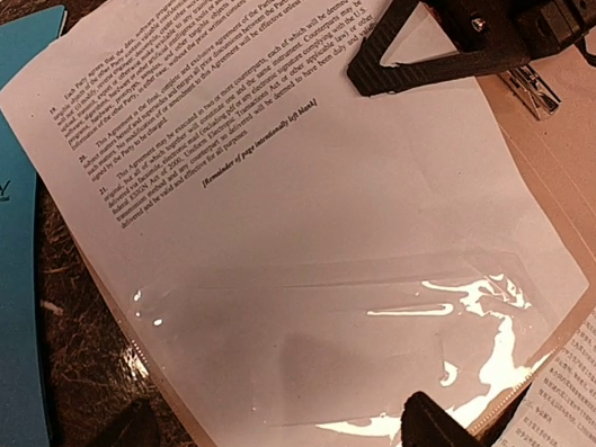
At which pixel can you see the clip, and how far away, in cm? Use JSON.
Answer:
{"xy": [530, 89], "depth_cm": 20.3}

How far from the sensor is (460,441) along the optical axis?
0.220 feet

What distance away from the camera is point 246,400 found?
0.554 feet

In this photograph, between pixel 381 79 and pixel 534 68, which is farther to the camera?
pixel 534 68

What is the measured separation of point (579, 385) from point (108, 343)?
0.847 feet

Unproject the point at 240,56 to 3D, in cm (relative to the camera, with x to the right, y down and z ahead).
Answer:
(-3.0, -8.8, 19.1)

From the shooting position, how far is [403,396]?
16.9cm

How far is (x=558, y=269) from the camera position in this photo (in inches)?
7.14

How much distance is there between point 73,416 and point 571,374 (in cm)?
27.2

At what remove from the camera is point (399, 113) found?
190 millimetres

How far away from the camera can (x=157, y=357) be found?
173 millimetres

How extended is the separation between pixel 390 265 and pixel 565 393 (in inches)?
5.07

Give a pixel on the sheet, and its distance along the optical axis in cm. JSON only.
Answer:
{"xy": [293, 190], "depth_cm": 19.0}

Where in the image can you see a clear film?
(372, 325)

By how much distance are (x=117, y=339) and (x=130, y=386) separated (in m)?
0.025

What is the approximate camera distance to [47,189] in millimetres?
190

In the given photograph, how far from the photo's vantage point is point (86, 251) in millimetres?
184

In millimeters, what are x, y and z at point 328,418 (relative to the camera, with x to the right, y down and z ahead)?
(15, 92, 167)

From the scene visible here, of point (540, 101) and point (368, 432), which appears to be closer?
point (368, 432)
